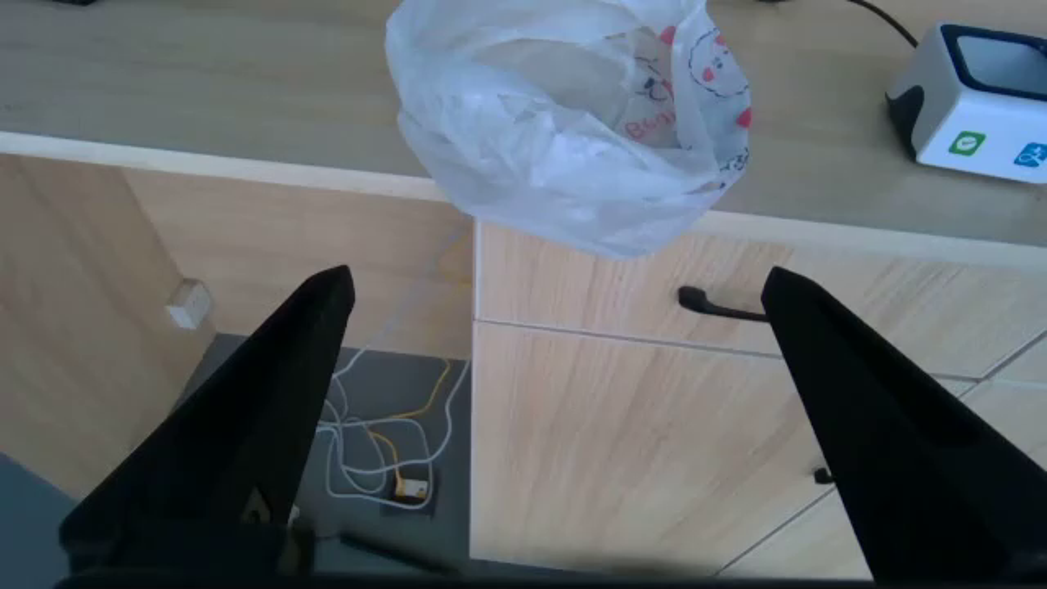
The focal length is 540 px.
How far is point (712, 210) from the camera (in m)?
0.354
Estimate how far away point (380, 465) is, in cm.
118.8
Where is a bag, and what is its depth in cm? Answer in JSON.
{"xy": [563, 113], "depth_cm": 28.5}
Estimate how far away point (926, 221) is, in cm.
36.1
